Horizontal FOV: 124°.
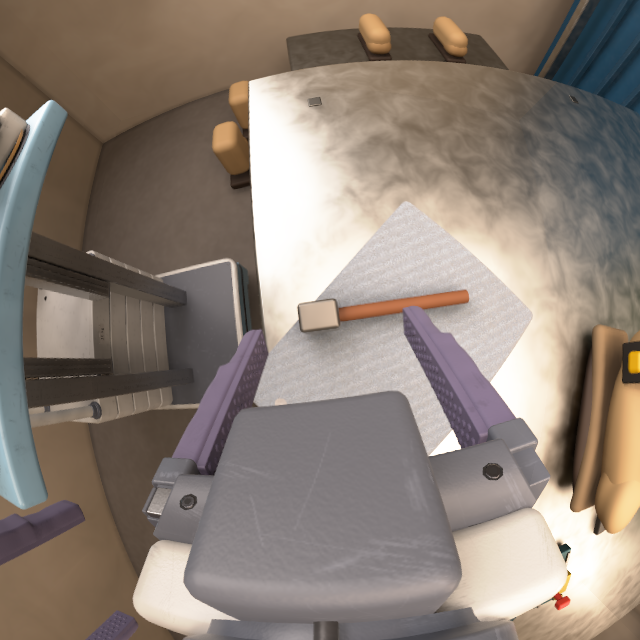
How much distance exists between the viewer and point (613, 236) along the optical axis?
0.36m

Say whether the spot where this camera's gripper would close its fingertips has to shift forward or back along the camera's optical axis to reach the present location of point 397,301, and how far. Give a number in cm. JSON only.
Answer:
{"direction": "forward", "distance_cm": 18.2}

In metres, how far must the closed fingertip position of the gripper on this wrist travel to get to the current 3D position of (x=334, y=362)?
0.21

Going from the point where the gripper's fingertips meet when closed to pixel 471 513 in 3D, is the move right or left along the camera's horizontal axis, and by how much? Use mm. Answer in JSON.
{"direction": "right", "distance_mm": 20}

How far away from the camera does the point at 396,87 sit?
0.43 m

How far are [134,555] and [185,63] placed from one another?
120.30 inches

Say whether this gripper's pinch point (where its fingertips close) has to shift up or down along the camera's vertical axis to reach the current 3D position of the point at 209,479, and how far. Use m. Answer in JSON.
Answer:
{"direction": "down", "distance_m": 0.032}

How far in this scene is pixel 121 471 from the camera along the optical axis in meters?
1.25

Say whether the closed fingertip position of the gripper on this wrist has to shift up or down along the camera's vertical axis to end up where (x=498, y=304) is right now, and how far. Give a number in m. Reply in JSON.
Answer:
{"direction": "up", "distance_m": 0.028}

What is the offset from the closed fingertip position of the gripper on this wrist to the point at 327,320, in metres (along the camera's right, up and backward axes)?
(0.001, 0.006, -0.170)

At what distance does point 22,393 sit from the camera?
19.9 cm

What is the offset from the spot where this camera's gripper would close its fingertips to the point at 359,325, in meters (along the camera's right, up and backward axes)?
(0.043, 0.000, -0.207)

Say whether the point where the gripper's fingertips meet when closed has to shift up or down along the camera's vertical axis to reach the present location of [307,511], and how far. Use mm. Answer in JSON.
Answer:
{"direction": "down", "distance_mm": 16}

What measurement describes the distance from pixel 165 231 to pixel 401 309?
143.3cm

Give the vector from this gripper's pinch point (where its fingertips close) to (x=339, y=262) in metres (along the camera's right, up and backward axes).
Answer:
(0.019, 0.087, -0.237)

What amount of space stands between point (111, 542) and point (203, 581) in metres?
2.16

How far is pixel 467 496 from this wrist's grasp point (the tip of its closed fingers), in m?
0.13

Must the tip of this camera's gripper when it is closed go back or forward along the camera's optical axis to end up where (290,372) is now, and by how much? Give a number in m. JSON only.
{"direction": "forward", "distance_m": 0.210}

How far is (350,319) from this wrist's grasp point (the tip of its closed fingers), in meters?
0.19

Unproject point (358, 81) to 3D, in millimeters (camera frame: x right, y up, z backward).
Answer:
(75, 465, -440)
